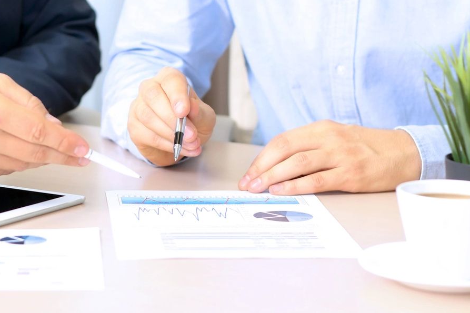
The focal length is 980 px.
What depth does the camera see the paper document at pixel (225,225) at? 87.0 centimeters.
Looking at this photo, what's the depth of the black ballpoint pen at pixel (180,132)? 101.4 centimeters.
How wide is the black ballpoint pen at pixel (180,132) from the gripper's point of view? 1.0 centimeters.
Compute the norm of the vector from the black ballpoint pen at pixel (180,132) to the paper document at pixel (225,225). 17.2 centimeters.
